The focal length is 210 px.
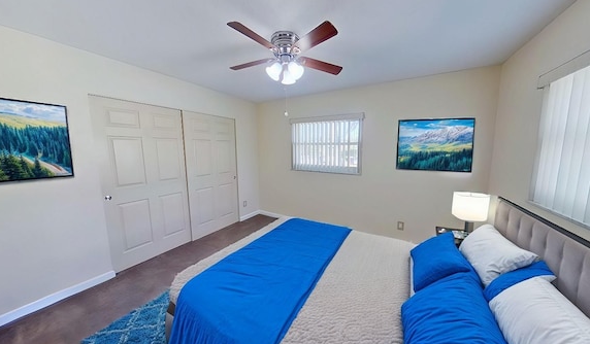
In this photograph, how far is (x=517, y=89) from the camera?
1.90m

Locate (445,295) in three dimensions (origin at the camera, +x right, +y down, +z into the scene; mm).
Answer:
(748, 609, 1028)

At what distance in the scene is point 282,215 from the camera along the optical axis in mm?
4165

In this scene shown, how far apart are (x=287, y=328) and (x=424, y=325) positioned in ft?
2.06

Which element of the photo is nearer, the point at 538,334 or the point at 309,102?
the point at 538,334

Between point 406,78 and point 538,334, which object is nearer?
point 538,334

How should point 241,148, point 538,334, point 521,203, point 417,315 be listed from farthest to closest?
point 241,148
point 521,203
point 417,315
point 538,334

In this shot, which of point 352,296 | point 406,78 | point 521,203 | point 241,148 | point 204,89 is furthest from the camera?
point 241,148

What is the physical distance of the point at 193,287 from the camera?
4.42 feet

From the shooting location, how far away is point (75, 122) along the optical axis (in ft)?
6.85

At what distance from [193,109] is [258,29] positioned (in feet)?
6.26

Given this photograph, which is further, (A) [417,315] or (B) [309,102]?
(B) [309,102]

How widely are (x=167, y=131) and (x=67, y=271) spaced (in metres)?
1.75

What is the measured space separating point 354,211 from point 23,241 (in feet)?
11.8

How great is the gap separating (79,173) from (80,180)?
0.24 feet

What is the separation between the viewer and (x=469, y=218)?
190cm

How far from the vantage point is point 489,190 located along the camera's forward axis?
2.40m

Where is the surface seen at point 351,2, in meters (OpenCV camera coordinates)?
(0.37, -1.11, 1.32)

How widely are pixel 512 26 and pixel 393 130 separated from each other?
1482 mm

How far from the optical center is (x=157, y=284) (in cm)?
230

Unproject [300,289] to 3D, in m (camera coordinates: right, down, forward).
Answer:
(0.04, 0.72, 1.30)

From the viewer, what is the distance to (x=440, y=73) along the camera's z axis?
8.24 ft

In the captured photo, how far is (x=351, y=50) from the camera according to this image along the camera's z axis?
1972 millimetres
